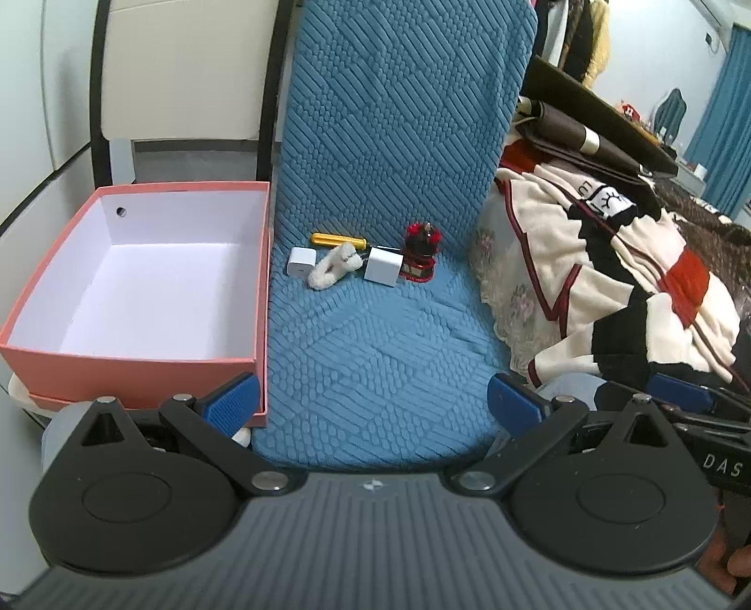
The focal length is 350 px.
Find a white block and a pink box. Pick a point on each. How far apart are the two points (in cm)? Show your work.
White block: pixel (384, 263), depth ≈ 54.4 cm
Pink box: pixel (147, 301), depth ≈ 43.3 cm
Gap across the image ≈ 34.8 cm
Depth gap = 54.4 - 43.3 = 11.1 cm
Distance = sqrt(gap across the image^2 + depth gap^2) = sqrt(34.8^2 + 11.1^2) = 36.5 cm
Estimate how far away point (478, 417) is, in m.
0.414
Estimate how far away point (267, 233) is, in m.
0.448
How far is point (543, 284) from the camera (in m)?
0.462
